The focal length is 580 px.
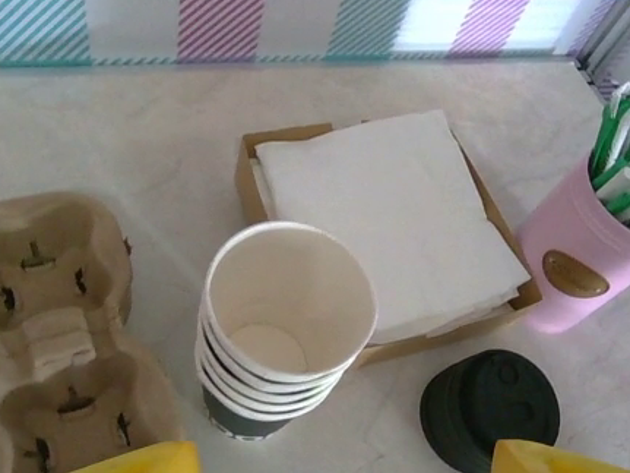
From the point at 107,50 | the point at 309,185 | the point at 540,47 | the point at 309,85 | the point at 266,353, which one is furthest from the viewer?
the point at 540,47

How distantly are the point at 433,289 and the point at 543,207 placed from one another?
0.12 m

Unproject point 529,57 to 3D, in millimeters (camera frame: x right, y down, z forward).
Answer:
(310, -257, 818)

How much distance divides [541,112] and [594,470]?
2.368 feet

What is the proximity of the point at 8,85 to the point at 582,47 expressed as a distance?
0.76 m

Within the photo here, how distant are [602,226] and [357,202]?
202 mm

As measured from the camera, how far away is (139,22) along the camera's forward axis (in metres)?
0.59

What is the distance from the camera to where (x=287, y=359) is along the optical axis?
0.38m

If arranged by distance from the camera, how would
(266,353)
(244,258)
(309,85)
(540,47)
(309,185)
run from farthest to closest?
1. (540,47)
2. (309,85)
3. (309,185)
4. (266,353)
5. (244,258)

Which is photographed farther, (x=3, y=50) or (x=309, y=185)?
(x=3, y=50)

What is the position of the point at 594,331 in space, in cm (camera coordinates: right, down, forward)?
(27.4, 9.3, 54.6)

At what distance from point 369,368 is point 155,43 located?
1.317ft

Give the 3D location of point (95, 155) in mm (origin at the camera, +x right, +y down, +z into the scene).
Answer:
(-197, -72, 527)

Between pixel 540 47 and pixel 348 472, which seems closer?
pixel 348 472

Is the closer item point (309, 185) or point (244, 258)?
point (244, 258)

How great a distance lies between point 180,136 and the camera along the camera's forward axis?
1.846 feet

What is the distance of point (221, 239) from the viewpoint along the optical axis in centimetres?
50.9

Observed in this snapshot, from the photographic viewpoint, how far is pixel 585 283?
1.510 feet

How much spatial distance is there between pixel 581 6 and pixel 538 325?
1.602 ft

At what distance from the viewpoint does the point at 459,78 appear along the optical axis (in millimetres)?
723

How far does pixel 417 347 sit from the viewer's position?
0.47m

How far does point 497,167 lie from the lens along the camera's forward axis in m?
0.64

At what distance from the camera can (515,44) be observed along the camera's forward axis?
0.79m
